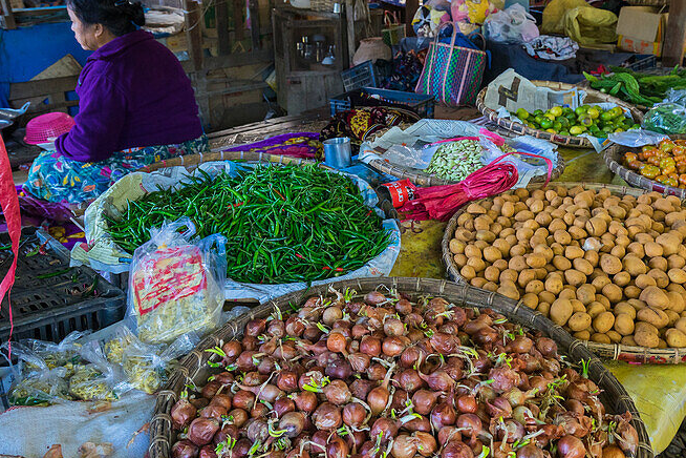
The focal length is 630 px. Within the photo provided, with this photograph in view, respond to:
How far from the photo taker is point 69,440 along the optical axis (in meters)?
1.88

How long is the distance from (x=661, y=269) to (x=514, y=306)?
631 millimetres

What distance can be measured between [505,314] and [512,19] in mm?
5286

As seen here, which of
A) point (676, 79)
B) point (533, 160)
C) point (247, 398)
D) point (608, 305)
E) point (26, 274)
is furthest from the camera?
point (676, 79)

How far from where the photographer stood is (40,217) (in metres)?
3.58

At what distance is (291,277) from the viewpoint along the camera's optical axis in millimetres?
2384

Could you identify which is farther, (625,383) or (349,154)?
(349,154)

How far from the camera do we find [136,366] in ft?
6.97

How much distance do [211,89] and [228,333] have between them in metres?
6.99

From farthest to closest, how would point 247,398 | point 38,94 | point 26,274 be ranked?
point 38,94 → point 26,274 → point 247,398

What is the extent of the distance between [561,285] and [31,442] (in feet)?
5.64

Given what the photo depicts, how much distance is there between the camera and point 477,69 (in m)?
5.98

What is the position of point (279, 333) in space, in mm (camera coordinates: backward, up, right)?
(-1909, -312, -182)

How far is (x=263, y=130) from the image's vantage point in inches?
243

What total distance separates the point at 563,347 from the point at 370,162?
5.73ft

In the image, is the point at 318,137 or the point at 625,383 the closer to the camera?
the point at 625,383

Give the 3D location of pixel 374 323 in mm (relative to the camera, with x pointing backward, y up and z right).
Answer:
(-1809, -271, 96)

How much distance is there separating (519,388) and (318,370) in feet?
1.76

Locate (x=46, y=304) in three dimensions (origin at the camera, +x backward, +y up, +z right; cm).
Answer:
(-238, -27, -103)

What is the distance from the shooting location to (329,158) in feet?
11.6

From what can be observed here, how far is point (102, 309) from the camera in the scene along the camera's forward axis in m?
2.42

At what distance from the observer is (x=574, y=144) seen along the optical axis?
380cm

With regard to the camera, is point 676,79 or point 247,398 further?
point 676,79
